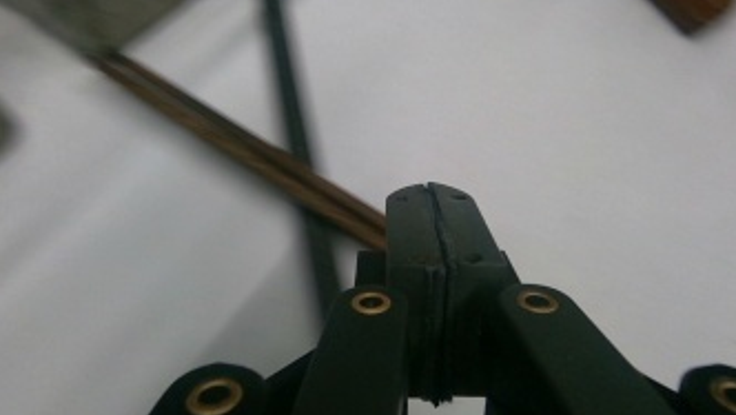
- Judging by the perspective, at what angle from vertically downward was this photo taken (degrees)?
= 26
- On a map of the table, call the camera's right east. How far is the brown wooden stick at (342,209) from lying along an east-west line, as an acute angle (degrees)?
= 32
